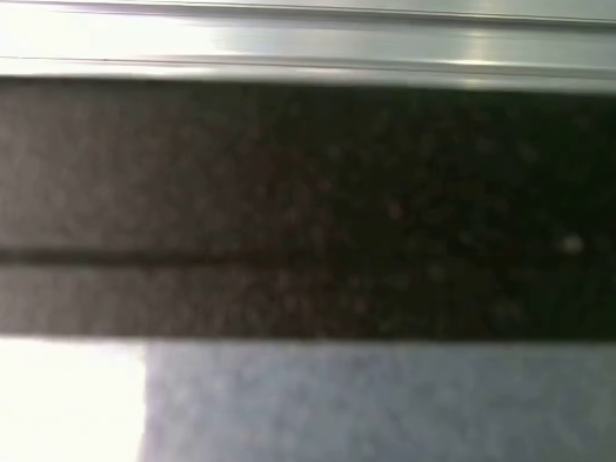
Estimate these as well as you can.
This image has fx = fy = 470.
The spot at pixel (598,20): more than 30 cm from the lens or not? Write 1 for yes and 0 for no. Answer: 0
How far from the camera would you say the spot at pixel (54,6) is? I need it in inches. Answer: Approx. 7.7 in.
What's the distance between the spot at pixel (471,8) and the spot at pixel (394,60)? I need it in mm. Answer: Approx. 41 mm.
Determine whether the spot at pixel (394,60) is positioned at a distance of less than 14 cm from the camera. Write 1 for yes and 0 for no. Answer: 0
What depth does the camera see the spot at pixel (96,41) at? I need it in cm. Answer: Approx. 19.7 cm.
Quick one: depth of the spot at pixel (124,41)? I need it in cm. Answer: Approx. 19.7 cm.
